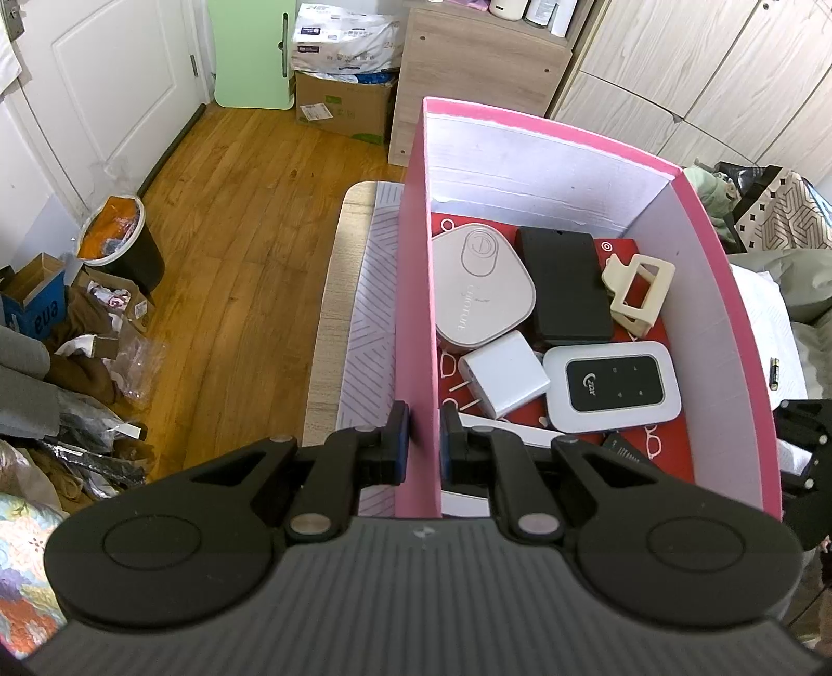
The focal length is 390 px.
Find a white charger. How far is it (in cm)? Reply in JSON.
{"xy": [504, 374], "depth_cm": 22.6}
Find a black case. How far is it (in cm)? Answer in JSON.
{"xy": [570, 313], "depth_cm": 24.7}
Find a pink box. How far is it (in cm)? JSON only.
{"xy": [478, 160], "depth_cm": 24.7}
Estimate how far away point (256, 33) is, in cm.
104.3
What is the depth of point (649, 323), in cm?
23.3
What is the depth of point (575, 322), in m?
0.245
